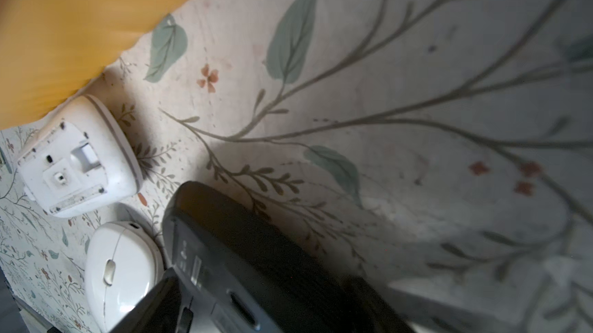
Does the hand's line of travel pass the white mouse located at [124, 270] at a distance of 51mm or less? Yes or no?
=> no
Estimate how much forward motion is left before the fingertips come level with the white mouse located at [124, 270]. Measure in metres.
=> Close to 0.038m.
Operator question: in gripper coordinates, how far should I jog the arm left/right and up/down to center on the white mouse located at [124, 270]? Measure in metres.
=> The gripper should go 0.089m to the left and 0.037m down.
